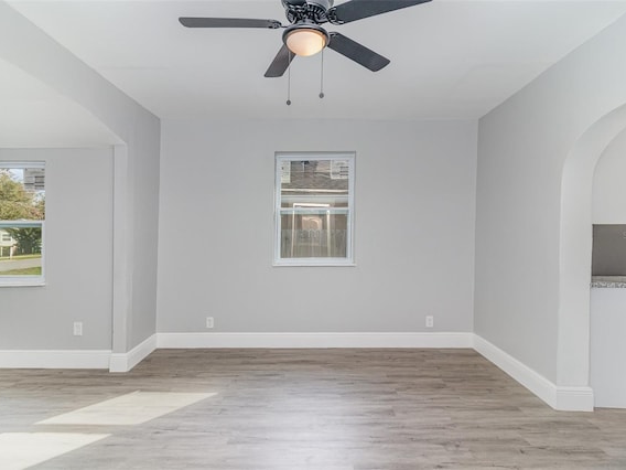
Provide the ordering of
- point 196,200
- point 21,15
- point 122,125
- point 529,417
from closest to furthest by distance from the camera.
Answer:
point 21,15
point 529,417
point 122,125
point 196,200

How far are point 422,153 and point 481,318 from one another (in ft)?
6.34

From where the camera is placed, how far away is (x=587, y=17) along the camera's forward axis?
2.22 meters

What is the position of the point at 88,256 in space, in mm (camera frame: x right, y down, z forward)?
(-2237, 214, 3686)

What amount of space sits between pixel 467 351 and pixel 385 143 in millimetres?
2493

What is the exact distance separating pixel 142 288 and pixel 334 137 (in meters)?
2.64

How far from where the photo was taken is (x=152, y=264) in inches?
160

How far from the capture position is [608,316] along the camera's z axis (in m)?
2.80

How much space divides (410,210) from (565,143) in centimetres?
173

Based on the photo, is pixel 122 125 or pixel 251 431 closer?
pixel 251 431

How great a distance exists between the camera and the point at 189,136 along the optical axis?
422 centimetres

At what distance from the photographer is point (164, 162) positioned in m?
4.22

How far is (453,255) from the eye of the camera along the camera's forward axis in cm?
427

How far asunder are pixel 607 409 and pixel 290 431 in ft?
7.73

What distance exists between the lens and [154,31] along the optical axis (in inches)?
92.4

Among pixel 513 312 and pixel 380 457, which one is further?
pixel 513 312

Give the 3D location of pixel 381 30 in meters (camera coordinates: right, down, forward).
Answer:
(0.43, -1.29, 2.35)

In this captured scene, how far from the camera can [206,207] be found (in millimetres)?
4223

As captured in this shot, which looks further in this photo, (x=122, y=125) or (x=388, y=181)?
(x=388, y=181)

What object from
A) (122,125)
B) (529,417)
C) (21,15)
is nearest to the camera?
(21,15)

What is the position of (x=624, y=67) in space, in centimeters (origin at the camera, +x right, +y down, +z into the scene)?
(185, -99, 222)

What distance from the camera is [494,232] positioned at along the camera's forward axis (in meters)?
3.82

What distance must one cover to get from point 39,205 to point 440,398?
4170 millimetres
